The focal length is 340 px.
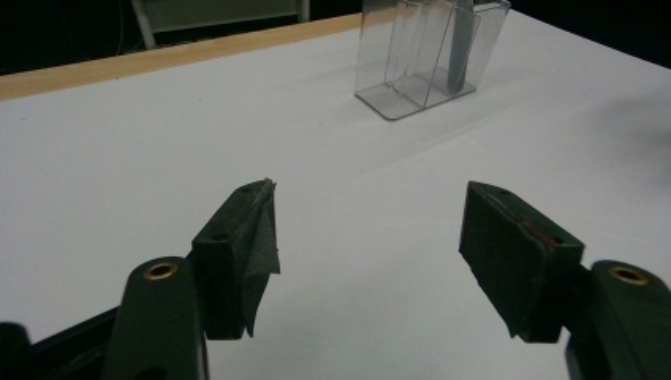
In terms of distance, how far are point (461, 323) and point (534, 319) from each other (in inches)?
4.89

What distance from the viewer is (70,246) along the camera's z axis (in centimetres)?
20.0

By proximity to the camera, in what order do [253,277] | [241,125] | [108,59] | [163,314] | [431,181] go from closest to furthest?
[163,314] → [253,277] → [431,181] → [241,125] → [108,59]

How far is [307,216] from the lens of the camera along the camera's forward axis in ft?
0.75

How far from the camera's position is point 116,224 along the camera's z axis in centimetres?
21.4

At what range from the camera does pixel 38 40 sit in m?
1.19

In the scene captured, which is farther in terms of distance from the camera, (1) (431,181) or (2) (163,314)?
(1) (431,181)

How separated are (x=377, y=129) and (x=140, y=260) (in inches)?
8.19

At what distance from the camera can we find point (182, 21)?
1.45m

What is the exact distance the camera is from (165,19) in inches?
55.85

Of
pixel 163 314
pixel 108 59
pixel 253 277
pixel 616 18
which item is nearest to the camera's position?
pixel 163 314

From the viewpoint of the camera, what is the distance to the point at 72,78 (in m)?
0.36

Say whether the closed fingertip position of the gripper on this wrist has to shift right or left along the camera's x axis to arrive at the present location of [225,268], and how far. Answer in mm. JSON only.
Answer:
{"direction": "left", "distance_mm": 32}

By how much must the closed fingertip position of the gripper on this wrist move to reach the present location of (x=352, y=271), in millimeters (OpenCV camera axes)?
(0, 40, 89)

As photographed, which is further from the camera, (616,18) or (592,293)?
(616,18)

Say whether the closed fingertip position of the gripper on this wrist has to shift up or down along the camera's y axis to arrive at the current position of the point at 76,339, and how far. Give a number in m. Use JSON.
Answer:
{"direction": "down", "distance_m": 0.019}

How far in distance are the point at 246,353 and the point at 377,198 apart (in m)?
0.13

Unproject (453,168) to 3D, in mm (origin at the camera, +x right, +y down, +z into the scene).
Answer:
(94, -18, 275)

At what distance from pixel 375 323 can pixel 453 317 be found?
0.142 feet

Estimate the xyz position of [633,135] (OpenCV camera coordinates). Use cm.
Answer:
(28.7, -5.3, 32.8)

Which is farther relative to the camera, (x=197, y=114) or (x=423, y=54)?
(x=197, y=114)

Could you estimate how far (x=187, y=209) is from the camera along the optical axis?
226mm

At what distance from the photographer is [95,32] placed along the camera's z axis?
1376 millimetres

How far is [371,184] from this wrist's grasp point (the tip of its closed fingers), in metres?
0.14

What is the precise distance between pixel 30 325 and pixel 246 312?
0.534 ft

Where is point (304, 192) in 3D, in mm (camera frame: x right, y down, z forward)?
(-22, 1, 245)

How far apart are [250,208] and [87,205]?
0.20 m
